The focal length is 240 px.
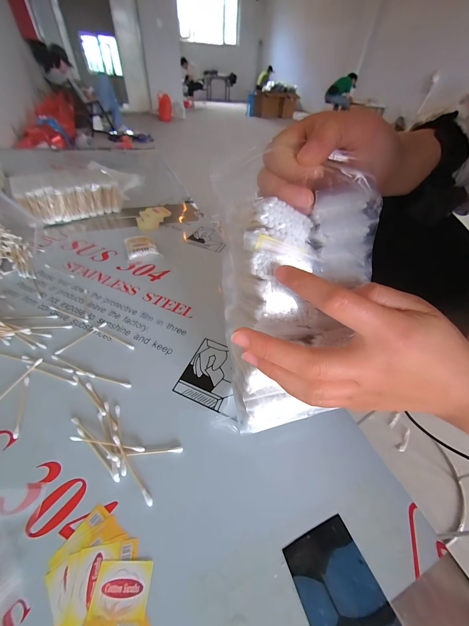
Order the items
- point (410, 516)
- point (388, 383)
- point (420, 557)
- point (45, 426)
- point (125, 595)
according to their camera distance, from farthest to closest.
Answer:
point (45, 426) > point (410, 516) > point (420, 557) > point (125, 595) > point (388, 383)

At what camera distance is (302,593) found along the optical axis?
180 mm

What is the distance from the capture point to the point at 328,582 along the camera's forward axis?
18.4 cm

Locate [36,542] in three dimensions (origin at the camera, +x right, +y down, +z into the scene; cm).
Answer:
(-15.7, 18.2, 18.8)

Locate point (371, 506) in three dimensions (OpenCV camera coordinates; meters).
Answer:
(0.129, 0.182, 0.222)

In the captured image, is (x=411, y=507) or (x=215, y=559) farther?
(x=411, y=507)

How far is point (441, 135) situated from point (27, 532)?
502 millimetres

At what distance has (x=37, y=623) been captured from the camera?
16.1 cm

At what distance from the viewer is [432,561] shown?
7.78 inches

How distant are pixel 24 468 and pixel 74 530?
0.249ft

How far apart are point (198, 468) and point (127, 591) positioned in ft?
0.29

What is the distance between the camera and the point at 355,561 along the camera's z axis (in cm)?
19.4

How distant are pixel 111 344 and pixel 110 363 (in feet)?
0.11

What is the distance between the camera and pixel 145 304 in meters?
0.39

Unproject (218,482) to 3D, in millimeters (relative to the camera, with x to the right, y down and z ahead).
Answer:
(-15, 162, 225)

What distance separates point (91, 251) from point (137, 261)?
11.5cm

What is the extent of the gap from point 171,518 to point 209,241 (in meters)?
0.48

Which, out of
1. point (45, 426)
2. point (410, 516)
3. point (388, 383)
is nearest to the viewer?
point (388, 383)

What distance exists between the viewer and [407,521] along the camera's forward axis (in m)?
0.21

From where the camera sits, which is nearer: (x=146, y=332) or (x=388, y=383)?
(x=388, y=383)

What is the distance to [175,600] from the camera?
17.1 centimetres

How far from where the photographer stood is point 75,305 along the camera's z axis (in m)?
0.38
